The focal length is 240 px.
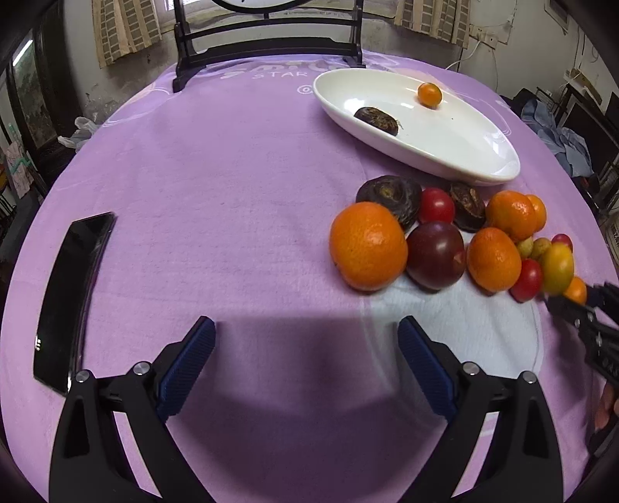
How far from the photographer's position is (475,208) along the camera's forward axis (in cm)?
14.2

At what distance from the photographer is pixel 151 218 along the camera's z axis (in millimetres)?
156

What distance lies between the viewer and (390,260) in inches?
4.14

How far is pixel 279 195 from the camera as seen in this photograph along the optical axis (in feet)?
0.55

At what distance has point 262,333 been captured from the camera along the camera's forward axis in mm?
119

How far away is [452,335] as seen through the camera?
116mm

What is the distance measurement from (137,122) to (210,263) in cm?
29.3

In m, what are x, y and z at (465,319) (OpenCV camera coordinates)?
(0.099, 0.040, 0.121)

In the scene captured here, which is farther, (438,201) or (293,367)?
(438,201)

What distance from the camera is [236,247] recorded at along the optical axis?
0.14m

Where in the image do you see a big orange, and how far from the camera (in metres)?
(368,245), 0.103 metres

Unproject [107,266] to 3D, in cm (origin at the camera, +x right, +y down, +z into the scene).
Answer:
(-15.2, 0.9, 13.5)

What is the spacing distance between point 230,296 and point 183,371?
5.8 centimetres

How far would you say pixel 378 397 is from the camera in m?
0.10

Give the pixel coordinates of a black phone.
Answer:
[71,293]

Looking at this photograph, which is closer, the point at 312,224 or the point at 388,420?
the point at 388,420

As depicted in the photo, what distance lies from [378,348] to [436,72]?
1.959ft

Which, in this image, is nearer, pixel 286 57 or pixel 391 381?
pixel 391 381

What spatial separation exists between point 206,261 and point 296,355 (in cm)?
7.9
